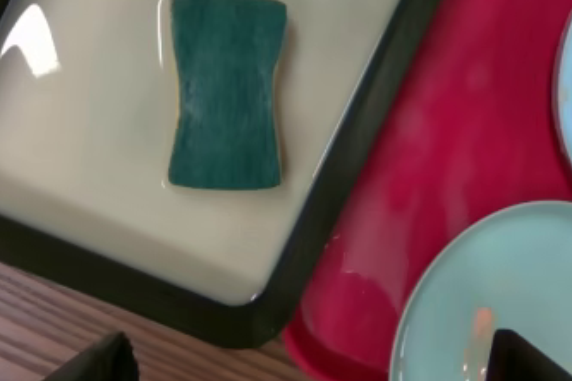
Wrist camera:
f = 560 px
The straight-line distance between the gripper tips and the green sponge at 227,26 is 18.8 centimeters.
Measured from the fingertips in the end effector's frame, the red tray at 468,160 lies 8.6 centimeters to the right, 6.3 centimeters down and 21.0 centimeters forward.
